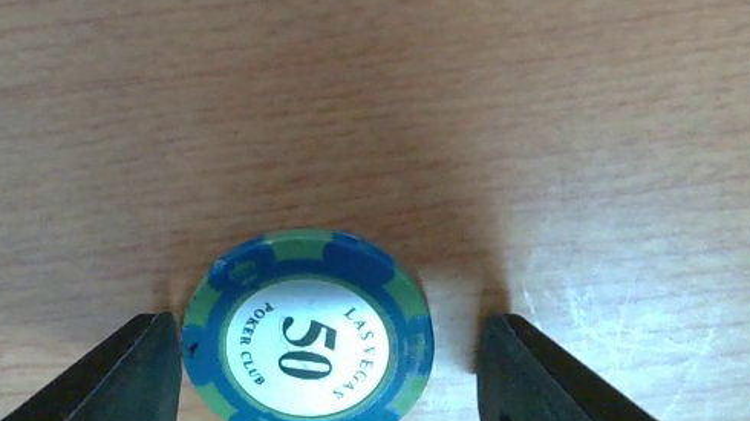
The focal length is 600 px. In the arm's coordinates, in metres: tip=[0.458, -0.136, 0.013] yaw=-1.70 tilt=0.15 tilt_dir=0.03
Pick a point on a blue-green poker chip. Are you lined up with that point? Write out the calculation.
Blue-green poker chip: pixel (308, 329)
Spot straight below the gripper: (329, 350)
Error right in the picture: about -0.004 m
Error up in the picture: about 0.006 m
Picture right, in the arm's axes = (cos(yaw), sin(yaw)) = (cos(-1.70), sin(-1.70)) = (-0.129, -0.992)
Picture up, in the arm's axes = (-sin(yaw), cos(yaw)) = (0.992, -0.129)
Move = error right * picture right + error up * picture up = -0.004 * (-0.129, -0.992) + 0.006 * (0.992, -0.129) = (0.006, 0.003) m
New position = tip + move = (0.458, -0.136) + (0.006, 0.003) = (0.464, -0.133) m
Distance to move = sqrt(0.006^2 + 0.003^2) = 0.007 m
Lined up (within 0.02 m)? 0.007 < 0.02, so yes
